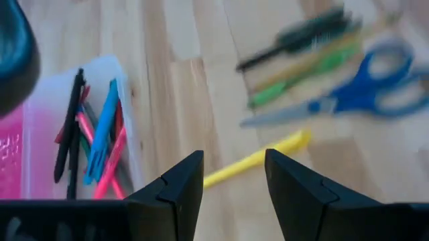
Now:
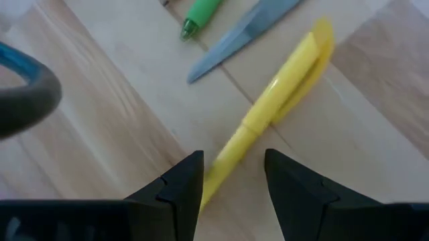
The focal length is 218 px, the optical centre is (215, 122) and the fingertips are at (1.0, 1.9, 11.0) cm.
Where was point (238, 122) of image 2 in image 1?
[250, 154]
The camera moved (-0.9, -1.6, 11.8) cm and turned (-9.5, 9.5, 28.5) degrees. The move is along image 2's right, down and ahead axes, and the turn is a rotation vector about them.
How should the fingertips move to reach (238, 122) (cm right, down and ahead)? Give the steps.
In image 1: (250, 154)
Lens distortion: small, but the shift is too small to rely on once the turn is undone
Depth by eye ≈ 11.4 cm
Right of the camera = (x - centre x) * depth / focal length = (238 - 215) * 11.4 / 218 = 1.2 cm
Down from the camera = (y - centre y) * depth / focal length = (122 - 122) * 11.4 / 218 = 0.0 cm
Offset = (right, down, depth) - fingertips = (1.2, 0.0, 11.4) - (1.0, 1.9, 11.0) = (0.2, -1.9, 0.4) cm
Between the fingers? maybe
